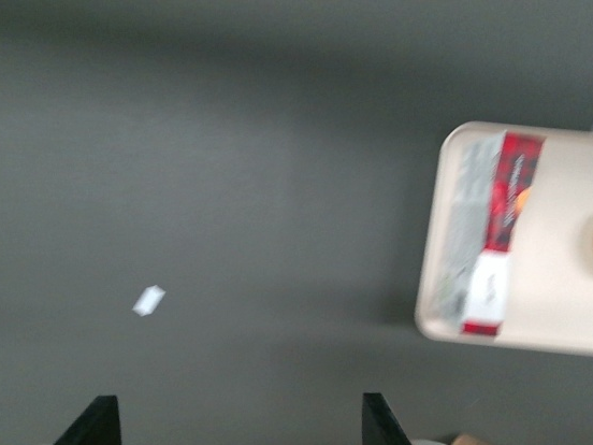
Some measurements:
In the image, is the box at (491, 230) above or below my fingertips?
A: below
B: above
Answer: B
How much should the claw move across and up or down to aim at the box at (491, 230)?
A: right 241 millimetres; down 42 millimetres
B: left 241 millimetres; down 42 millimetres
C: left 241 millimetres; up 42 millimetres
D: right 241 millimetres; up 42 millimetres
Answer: D
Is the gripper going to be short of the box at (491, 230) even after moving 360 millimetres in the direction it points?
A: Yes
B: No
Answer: B
